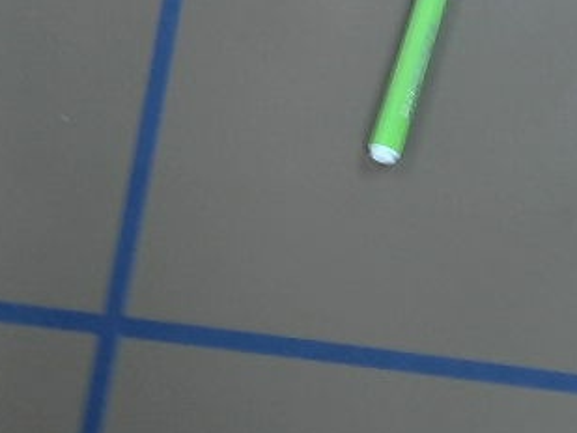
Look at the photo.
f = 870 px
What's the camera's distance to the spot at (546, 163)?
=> 0.451 m
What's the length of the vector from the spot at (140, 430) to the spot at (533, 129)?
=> 0.251 m
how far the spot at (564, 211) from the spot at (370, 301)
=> 0.114 m
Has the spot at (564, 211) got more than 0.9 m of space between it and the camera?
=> No
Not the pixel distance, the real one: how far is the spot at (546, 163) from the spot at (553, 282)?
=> 0.063 m
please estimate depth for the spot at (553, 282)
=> 0.442 m
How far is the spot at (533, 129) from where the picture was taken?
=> 0.453 m
